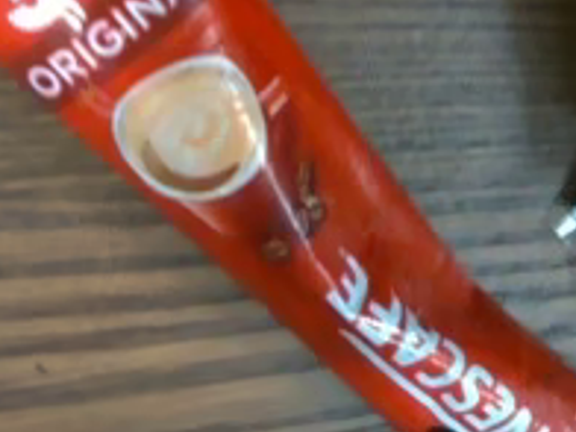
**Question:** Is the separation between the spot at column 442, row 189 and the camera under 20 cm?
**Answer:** yes

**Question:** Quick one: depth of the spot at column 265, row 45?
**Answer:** approximately 11.1 cm

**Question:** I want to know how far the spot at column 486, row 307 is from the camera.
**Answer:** approximately 14.1 cm

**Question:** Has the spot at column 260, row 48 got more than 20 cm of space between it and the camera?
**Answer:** no

